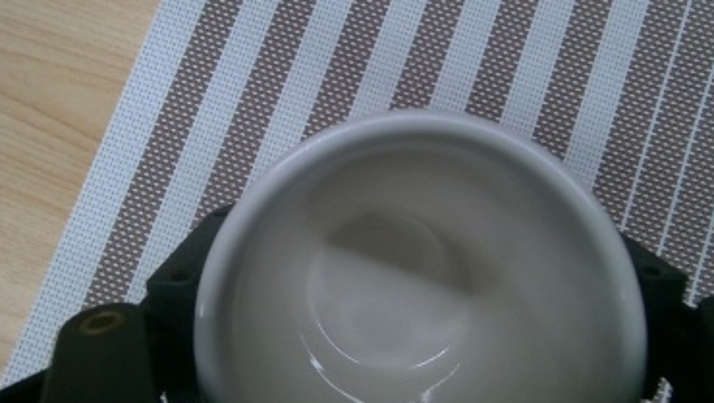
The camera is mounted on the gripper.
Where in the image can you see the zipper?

I don't see any zipper in this image.

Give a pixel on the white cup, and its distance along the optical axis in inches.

(413, 284), 3.9 inches

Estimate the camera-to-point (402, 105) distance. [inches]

Depth: 5.2 inches.

